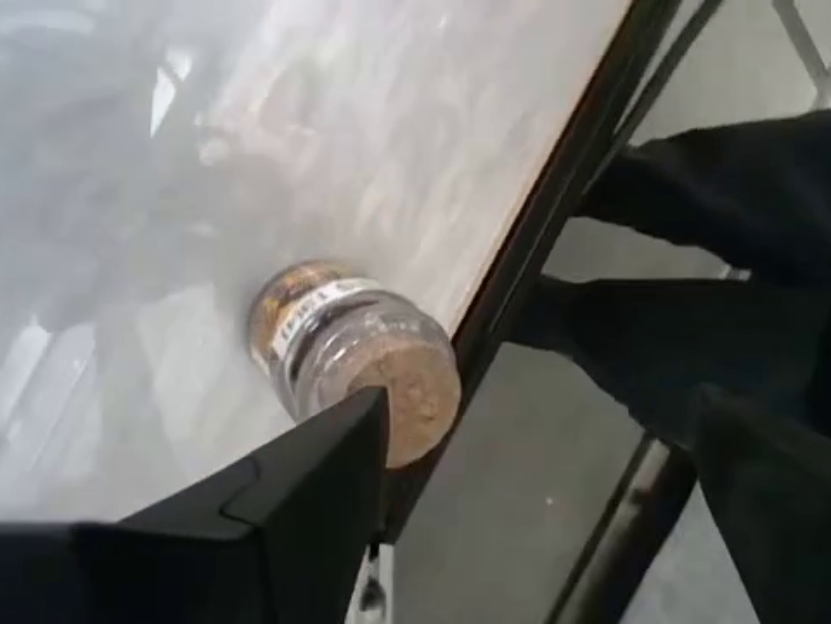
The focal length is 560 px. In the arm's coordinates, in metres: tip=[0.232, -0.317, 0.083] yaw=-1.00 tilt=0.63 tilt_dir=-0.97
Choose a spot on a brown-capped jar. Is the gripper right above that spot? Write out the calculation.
Brown-capped jar: at (343, 338)
Spot straight below the gripper: (353, 300)
Error right in the image: about -0.021 m
Error up in the image: about 0.005 m, ignoring height (the point only appears below the landing spot because of the viewpoint)
Image right, in the arm's axes = (cos(yaw), sin(yaw)) = (cos(-1.00), sin(-1.00)) = (0.540, -0.841)
Image up, in the arm's axes = (-sin(yaw), cos(yaw)) = (0.841, 0.540)
Move = error right * image right + error up * image up = -0.021 * (0.540, -0.841) + 0.005 * (0.841, 0.540) = (-0.007, 0.020) m
Target = tip + move = (0.232, -0.317) + (-0.007, 0.020) = (0.225, -0.297) m
Length of the move = sqrt((-0.007)^2 + 0.020^2) = 0.021 m
Lined up (within 0.02 m)? 0.021 >= 0.02, so no
